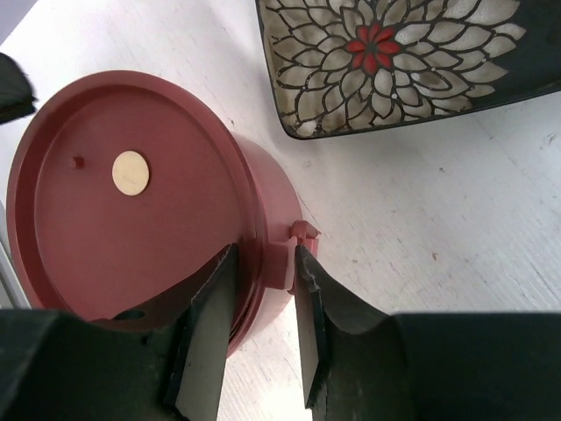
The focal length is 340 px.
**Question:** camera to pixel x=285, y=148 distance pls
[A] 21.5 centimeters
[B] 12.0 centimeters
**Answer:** A

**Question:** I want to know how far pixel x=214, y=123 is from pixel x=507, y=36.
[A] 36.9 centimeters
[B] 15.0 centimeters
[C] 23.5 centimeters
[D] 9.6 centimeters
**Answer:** B

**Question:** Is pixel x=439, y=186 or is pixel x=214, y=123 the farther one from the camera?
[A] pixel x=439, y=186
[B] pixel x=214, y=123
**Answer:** A

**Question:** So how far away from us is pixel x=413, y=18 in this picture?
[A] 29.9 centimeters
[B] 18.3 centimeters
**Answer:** B

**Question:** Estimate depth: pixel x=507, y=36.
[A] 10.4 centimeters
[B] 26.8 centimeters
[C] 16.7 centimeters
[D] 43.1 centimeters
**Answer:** C

